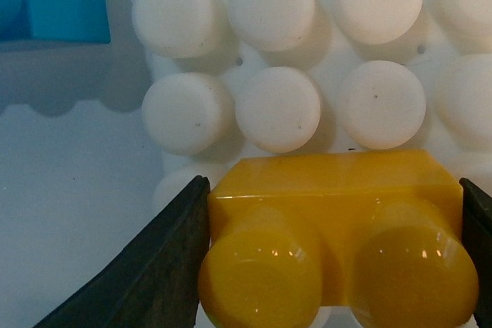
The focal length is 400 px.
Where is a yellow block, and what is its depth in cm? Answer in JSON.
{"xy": [354, 229], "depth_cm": 8.8}
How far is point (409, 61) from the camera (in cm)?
12.4
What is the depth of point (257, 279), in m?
0.077
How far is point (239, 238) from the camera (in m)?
0.079
